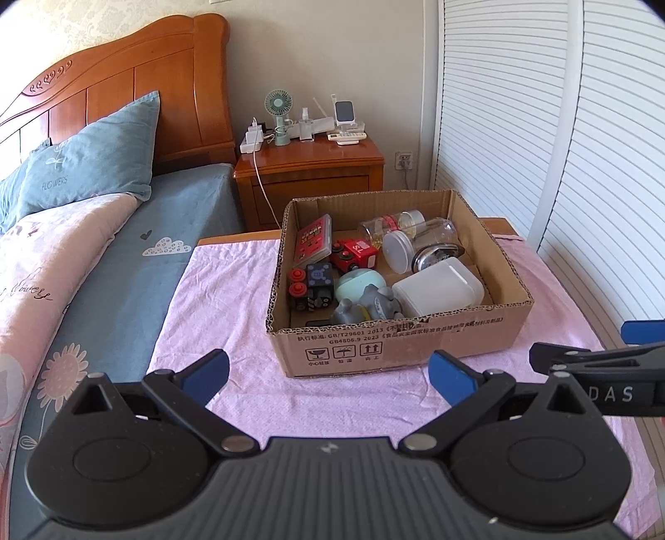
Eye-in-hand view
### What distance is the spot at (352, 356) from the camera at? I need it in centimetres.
It's 27.8 centimetres away.

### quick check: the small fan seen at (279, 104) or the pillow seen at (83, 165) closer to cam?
The nearer one is the pillow.

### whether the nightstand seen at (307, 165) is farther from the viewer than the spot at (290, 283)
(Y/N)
Y

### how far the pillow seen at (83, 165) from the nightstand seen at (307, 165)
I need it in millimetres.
About 763 millimetres.

